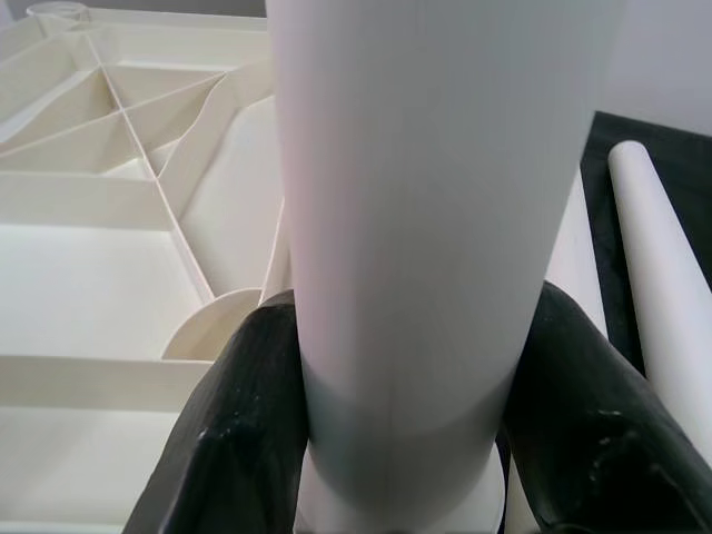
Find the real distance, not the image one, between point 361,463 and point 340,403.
1.3 centimeters.
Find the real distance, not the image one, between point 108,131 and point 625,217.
32.1 centimeters.
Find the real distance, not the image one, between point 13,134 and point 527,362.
31.8 centimeters.
